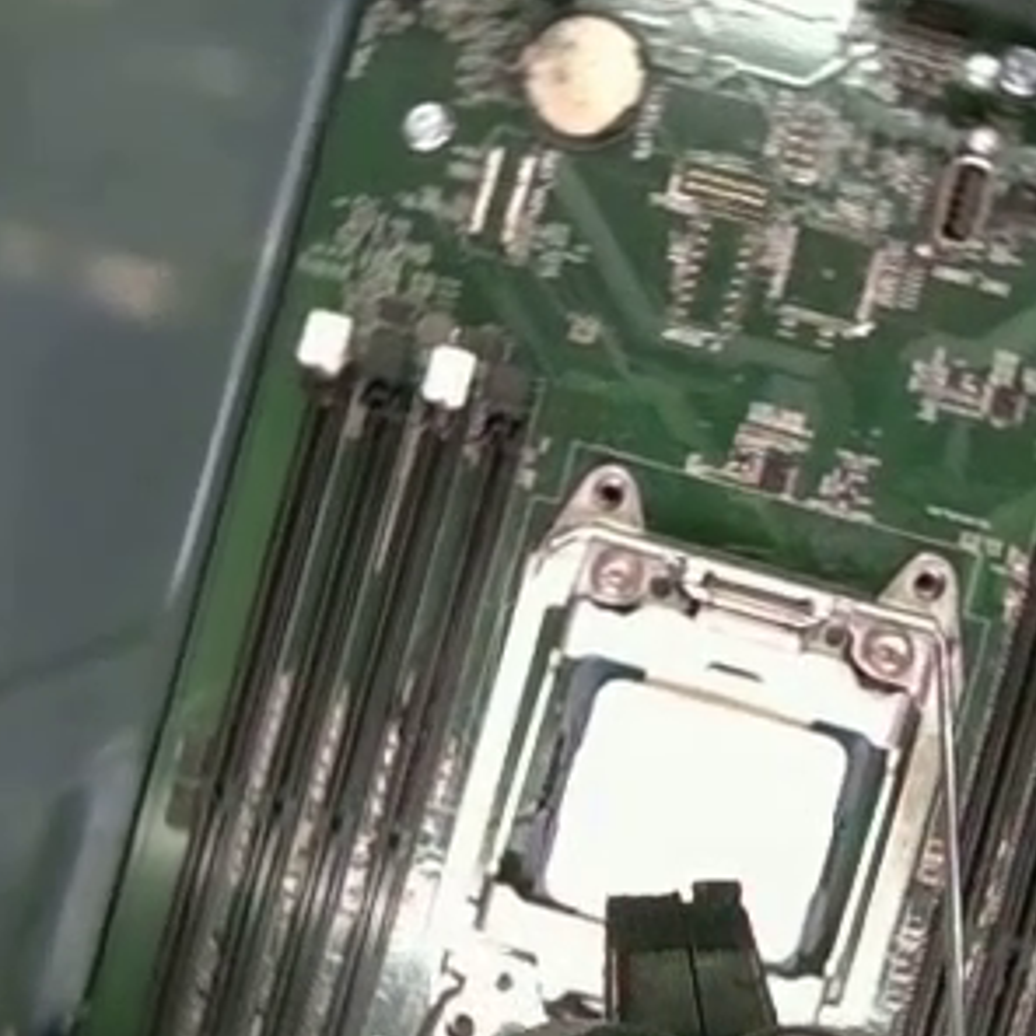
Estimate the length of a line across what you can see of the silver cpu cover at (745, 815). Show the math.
Real size ~ 7.6 cm
Edge pixels: (473, 753), (917, 854)
Size in pixels = sqrt((917 - 473)**2 + (854 - 753)**2) = 455 px
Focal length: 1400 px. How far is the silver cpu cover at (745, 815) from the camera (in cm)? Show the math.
Distance = focal length * real size / size in pixels = 1400 * 7.6 / 455 = 23.4 cm
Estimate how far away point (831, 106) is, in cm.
23.5
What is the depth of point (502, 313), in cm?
23.6
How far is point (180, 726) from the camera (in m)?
0.235
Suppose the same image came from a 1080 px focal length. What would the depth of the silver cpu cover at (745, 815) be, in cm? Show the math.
Distance = focal length * real size / size in pixels = 1080 * 7.6 / 455 = 18.0 cm
